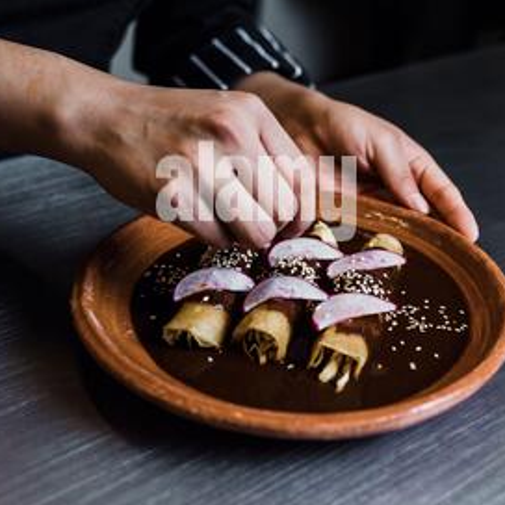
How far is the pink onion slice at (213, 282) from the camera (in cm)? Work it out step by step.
Edges: (173, 293), (254, 283)
Real span ≈ 7.3 cm
Span in pixels = sqrt((254 - 173)^2 + (293 - 283)^2) = 82 px
Focal length ≈ 880 px
Distance from the camera = focal length * real span / span in pixels = 880 * 7.3 / 82 = 78.3 cm
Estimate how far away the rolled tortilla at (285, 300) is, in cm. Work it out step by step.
Edges: (324, 223), (252, 357)
Real span ≈ 12.6 cm
Span in pixels = sqrt((324 - 252)^2 + (357 - 223)^2) = 152 px
Distance from the camera = focal length * real span / span in pixels = 880 * 12.6 / 152 = 72.9 cm
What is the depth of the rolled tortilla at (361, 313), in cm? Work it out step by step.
Edges: (394, 237), (320, 381)
Real span ≈ 13.1 cm
Span in pixels = sqrt((394 - 320)^2 + (381 - 237)^2) = 162 px
Distance from the camera = focal length * real span / span in pixels = 880 * 13.1 / 162 = 71.2 cm
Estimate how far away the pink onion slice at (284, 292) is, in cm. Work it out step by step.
Edges: (243, 305), (326, 293)
Real span ≈ 7.4 cm
Span in pixels = sqrt((326 - 243)^2 + (305 - 293)^2) = 84 px
Distance from the camera = focal length * real span / span in pixels = 880 * 7.4 / 84 = 77.5 cm
